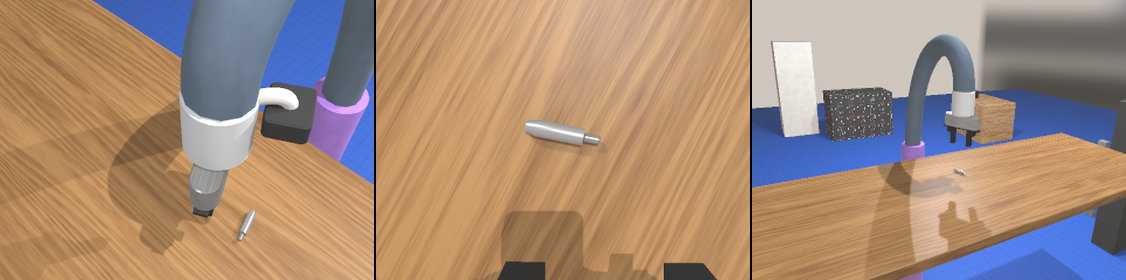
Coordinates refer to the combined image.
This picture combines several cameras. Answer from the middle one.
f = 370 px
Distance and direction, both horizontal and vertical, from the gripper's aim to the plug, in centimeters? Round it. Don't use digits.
two centimetres to the left, four centimetres up
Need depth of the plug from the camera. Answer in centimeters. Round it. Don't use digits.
twenty-three centimetres
